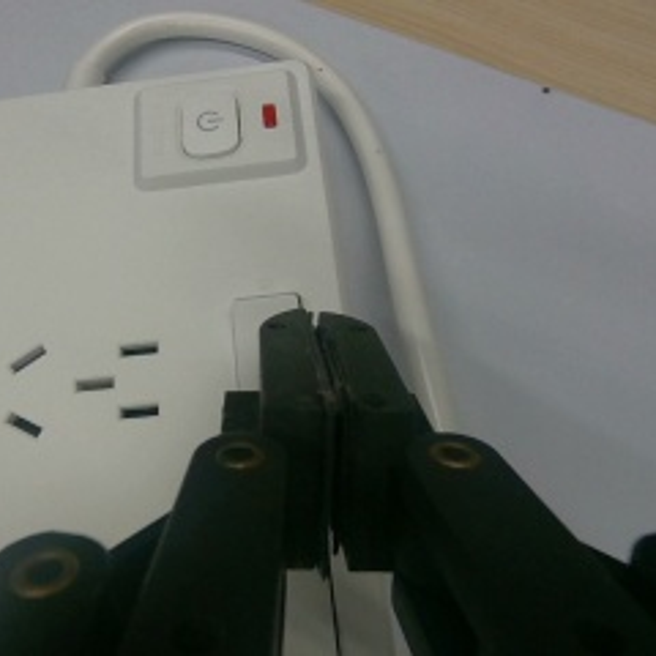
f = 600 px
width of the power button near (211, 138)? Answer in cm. 1.3 centimetres
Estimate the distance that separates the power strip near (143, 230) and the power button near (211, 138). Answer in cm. 2.6 centimetres
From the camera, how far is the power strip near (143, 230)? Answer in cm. 13.0 centimetres
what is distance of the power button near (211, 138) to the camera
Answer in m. 0.133 metres
